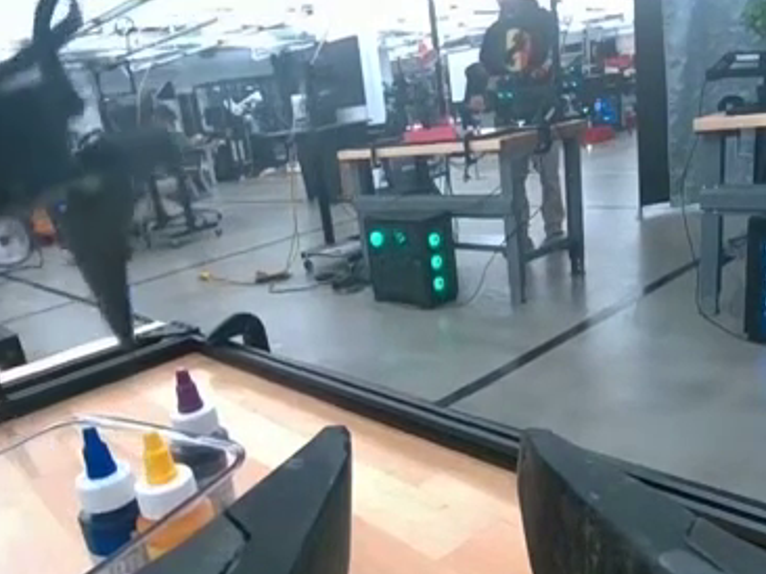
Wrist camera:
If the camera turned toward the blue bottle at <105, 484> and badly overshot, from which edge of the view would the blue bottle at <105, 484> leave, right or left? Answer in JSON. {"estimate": "right"}
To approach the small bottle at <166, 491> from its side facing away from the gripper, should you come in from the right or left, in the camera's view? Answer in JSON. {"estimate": "left"}
